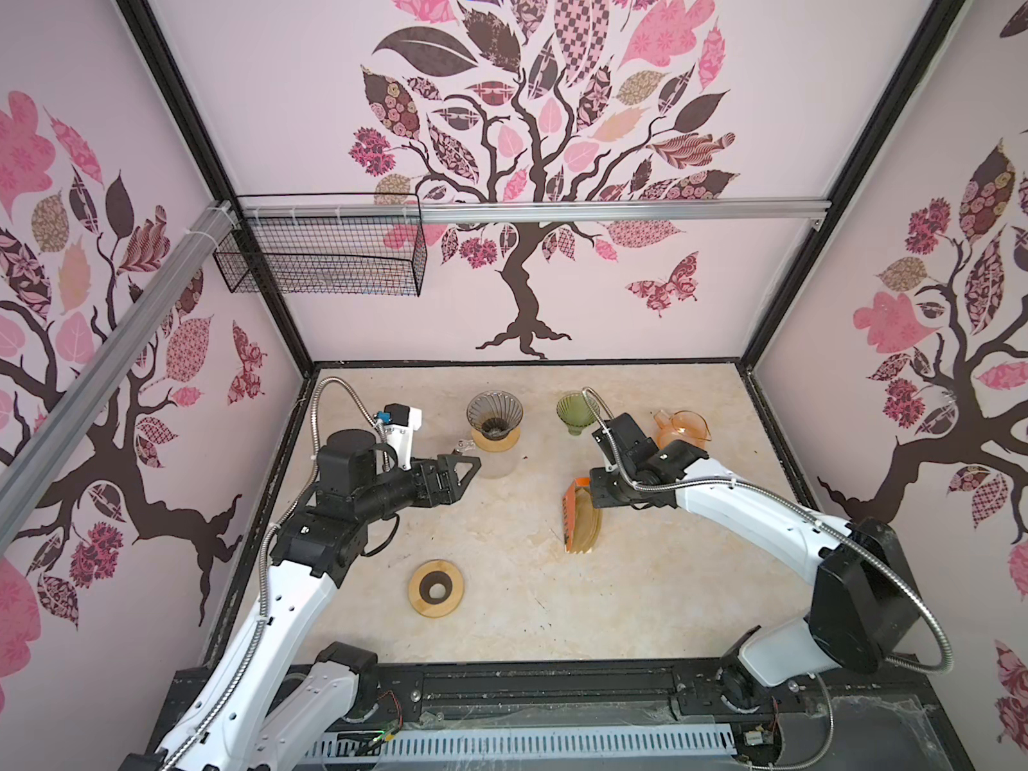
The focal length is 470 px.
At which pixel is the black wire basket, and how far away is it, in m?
(279, 243), 0.959 m
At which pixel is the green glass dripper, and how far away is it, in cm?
(578, 410), 106.8 cm
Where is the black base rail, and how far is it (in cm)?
(473, 695), 76.2 cm
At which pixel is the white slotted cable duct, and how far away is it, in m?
(707, 737), 0.722 m
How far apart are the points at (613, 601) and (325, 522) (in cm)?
56.2
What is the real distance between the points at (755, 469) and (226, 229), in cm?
118.6
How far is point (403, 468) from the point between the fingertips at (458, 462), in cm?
10.8
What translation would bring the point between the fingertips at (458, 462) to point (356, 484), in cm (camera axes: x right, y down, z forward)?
-10.1, 0.5, -17.6
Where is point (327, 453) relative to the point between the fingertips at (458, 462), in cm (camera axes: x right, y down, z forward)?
-12.7, -3.5, -19.6
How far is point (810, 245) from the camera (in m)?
0.995
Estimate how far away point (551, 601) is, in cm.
85.2
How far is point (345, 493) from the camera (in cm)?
53.7
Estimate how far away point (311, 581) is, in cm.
47.5
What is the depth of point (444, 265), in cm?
105.6
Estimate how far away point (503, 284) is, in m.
1.112
